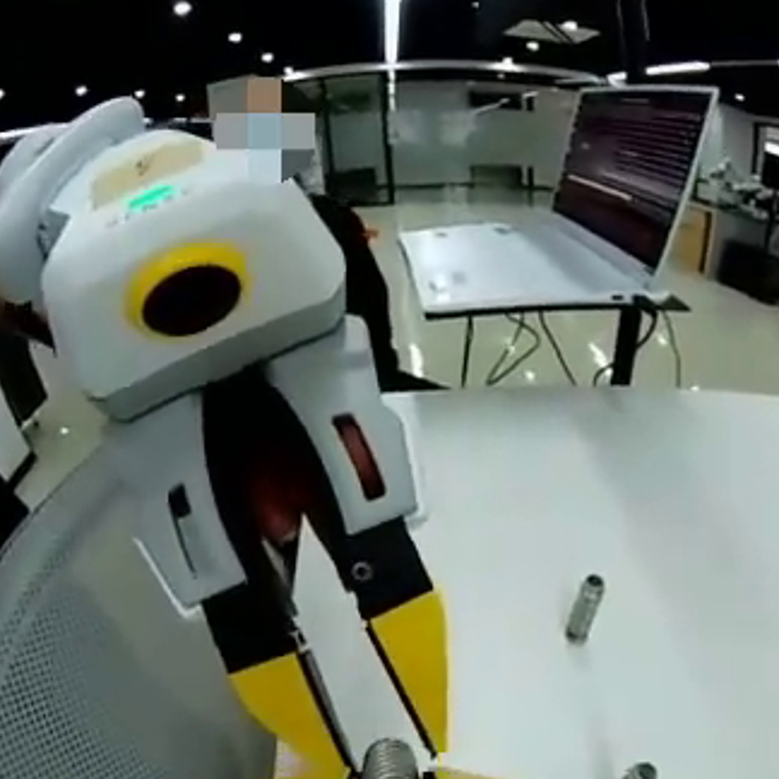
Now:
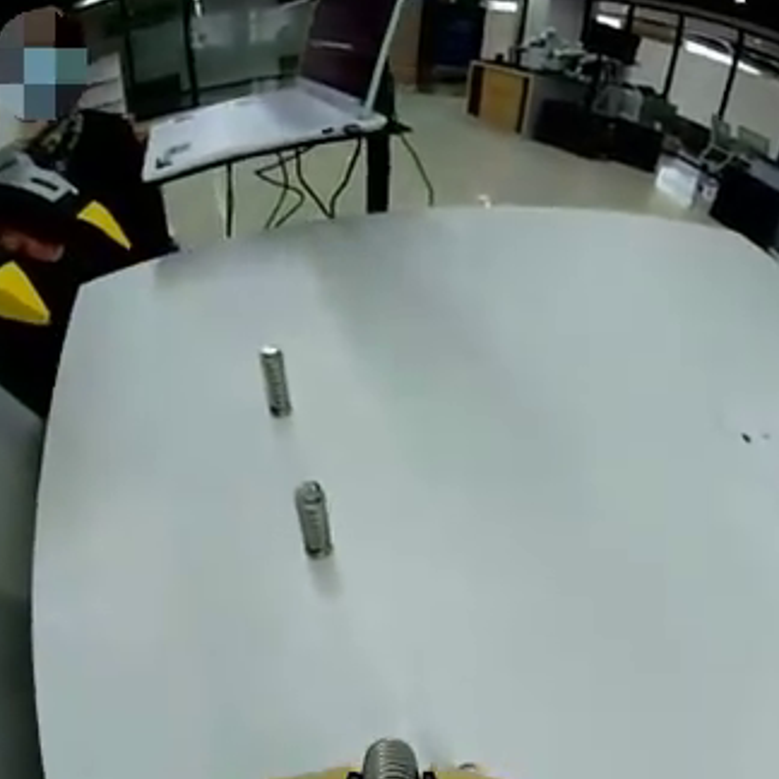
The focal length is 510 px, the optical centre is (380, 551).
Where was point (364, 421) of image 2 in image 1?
[657, 661]
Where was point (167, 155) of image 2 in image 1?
[441, 281]
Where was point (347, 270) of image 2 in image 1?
[622, 459]
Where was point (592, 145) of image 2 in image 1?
[769, 289]
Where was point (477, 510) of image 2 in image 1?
[750, 775]
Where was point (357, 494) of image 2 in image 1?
[651, 747]
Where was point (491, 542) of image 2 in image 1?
out of view
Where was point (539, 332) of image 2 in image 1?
out of view
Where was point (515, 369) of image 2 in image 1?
out of view
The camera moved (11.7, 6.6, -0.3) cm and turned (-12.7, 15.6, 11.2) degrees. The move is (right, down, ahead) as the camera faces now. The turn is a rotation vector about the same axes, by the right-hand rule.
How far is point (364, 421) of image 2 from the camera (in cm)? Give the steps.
Match in image 1: (657, 661)
Lens distortion: too large to triangulate
Estimated depth ≈ 35.9 cm
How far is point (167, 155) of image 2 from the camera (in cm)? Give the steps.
Match in image 1: (441, 281)
Lens distortion: too large to triangulate
Estimated depth ≈ 40.6 cm
